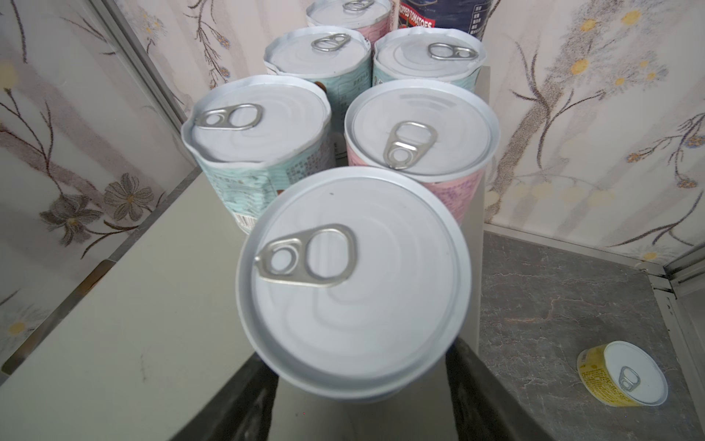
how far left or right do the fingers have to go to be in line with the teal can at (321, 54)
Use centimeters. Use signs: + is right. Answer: -2.5
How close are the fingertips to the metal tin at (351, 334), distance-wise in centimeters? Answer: 2.7
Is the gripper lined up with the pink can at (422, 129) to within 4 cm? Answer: no
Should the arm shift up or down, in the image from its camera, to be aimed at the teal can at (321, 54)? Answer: up
